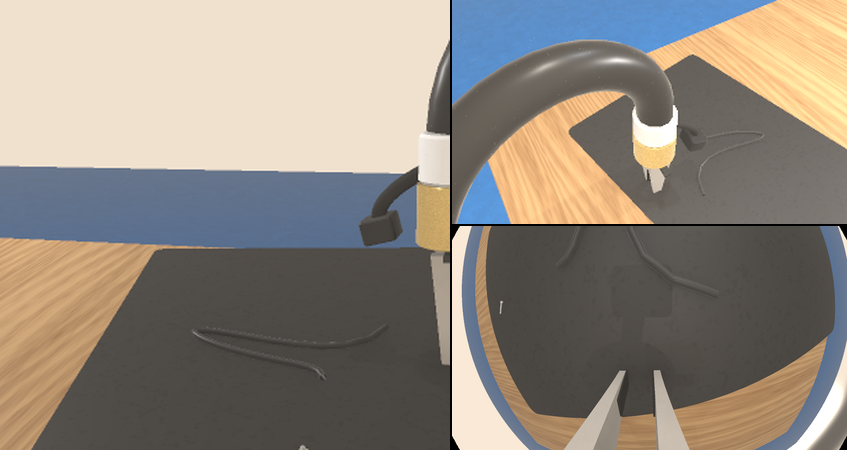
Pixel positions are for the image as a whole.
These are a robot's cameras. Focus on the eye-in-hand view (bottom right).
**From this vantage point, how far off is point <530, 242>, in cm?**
About 8.7 cm from the camera.

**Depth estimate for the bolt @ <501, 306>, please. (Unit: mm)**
Maybe 107 mm.

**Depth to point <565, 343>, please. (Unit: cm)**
It's 11.8 cm away.

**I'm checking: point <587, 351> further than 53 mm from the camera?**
yes

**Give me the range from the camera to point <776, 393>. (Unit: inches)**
Roughly 4.9 in.

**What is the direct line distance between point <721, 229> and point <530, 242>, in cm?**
Just about 20.2 cm.

